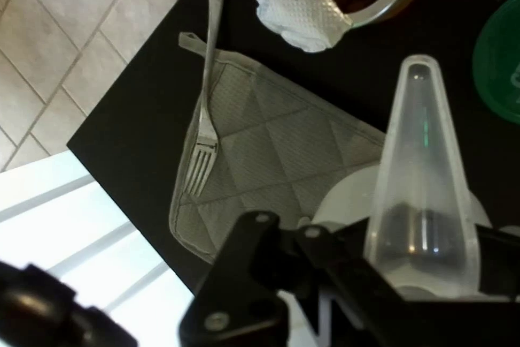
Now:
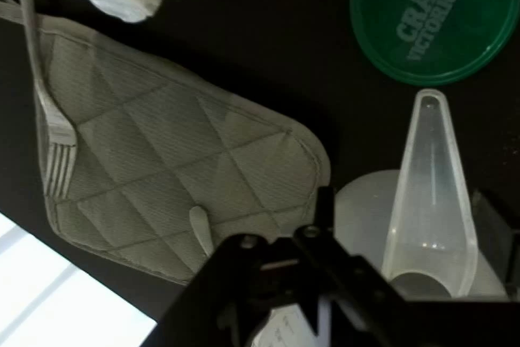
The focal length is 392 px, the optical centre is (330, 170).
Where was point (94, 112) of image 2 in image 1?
[239, 127]
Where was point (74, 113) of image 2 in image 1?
[222, 127]
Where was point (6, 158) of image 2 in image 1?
[147, 162]
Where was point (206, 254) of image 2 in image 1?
hidden
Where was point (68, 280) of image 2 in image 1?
[127, 301]
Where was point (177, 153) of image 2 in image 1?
[300, 167]
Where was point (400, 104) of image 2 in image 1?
[504, 142]
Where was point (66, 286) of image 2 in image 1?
[124, 306]
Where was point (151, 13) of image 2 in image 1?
[331, 45]
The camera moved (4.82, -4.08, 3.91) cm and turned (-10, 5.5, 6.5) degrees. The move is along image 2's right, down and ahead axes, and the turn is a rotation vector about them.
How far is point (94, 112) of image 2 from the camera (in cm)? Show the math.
Match in image 1: (239, 127)
Lens distortion: small
Without the rotation = (239, 127) rotated by (10, -5.5, -6.5) degrees = (186, 67)
Parallax in x = 186 - 94 = 92 px
Pixels from centre = 186 - 330 = -144 px
Depth = (focal length × move right - pixels from centre × move ahead) / parallax = (392 × 4.82 - (-144) × 3.91) / 92 = (1889.44 - (-563.04)) / 92 = 2452.48 / 92 = 26.7 cm
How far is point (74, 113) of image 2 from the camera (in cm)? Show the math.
Match in image 1: (222, 127)
Lens distortion: small
Without the rotation = (222, 127) rotated by (10, -5.5, -6.5) degrees = (167, 69)
Parallax in x = 167 - 74 = 93 px
Pixels from centre = 167 - 330 = -163 px
Depth = (focal length × move right - pixels from centre × move ahead) / parallax = (392 × 4.82 - (-163) × 3.91) / 93 = (1889.44 - (-637.33)) / 93 = 2526.77 / 93 = 27.2 cm
